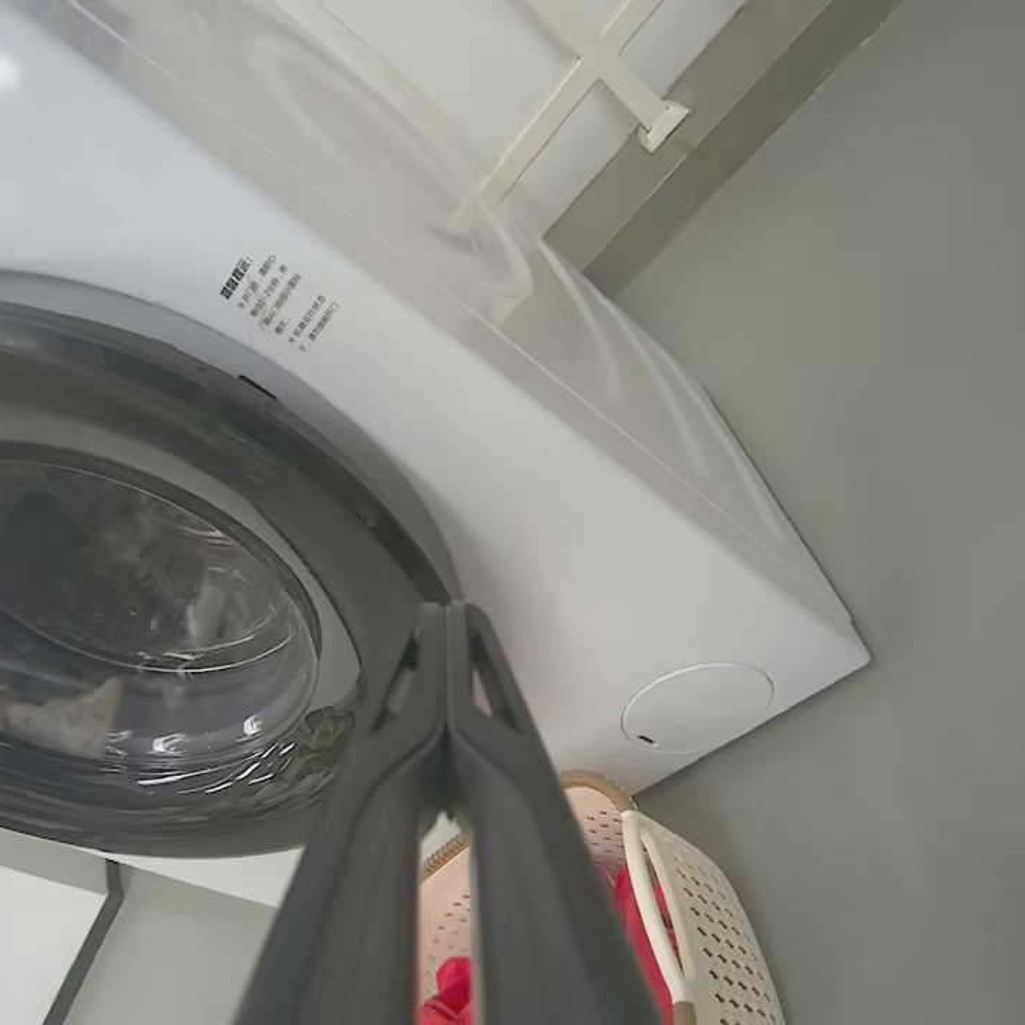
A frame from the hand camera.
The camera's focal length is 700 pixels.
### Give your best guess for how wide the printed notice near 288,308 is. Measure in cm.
4.5 centimetres

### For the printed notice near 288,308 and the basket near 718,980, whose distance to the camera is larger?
the basket

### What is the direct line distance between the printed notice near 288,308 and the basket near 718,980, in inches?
15.6 inches

